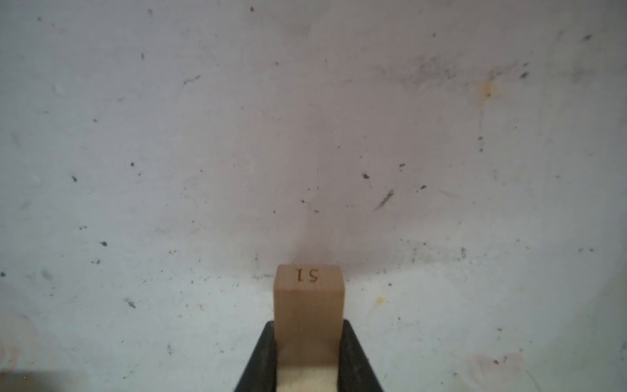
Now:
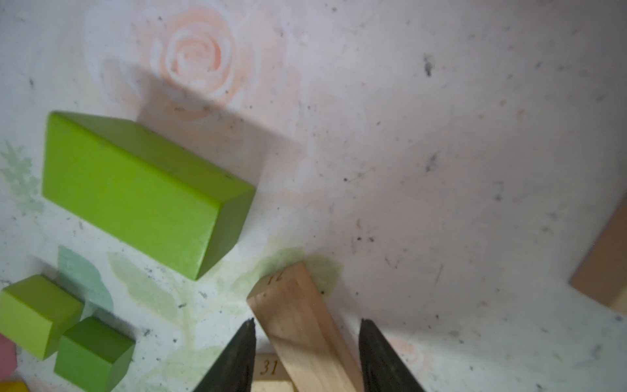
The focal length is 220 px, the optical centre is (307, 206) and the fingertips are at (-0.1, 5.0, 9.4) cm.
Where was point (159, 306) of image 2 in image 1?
out of view
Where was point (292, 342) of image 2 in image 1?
out of view
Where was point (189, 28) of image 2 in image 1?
out of view
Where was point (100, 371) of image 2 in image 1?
out of view
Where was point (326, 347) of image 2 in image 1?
out of view
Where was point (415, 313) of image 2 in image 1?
out of view
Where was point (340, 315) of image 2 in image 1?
out of view
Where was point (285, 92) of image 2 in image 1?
[51, 346]
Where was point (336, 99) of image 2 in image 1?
[86, 338]
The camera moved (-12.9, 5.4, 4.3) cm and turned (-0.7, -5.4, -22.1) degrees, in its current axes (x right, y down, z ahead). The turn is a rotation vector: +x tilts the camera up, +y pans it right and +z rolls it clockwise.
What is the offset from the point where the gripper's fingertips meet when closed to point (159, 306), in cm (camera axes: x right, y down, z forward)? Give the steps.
Same point in image 1: out of view, so can't triangulate
Depth by eye ≈ 11.7 cm
Right of the camera ≈ -7.9 cm
Down from the camera ≈ 5.0 cm
From the fingertips = (right, down, depth) − fingertips = (-7.9, 5.0, 11.7) − (-0.1, 5.0, 9.4) = (-7.8, 0.0, 2.3) cm
Would closing now pinch that exact spot? no
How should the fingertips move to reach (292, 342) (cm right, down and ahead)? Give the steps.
Same point in image 1: out of view, so can't triangulate
Depth by eye ≈ 9.3 cm
Right of the camera ≈ -0.7 cm
Down from the camera ≈ 5.3 cm
From the fingertips = (right, down, depth) − fingertips = (-0.7, 5.3, 9.3) − (-0.1, 5.0, 9.4) = (-0.6, 0.3, -0.1) cm
Would closing now pinch that exact spot? yes
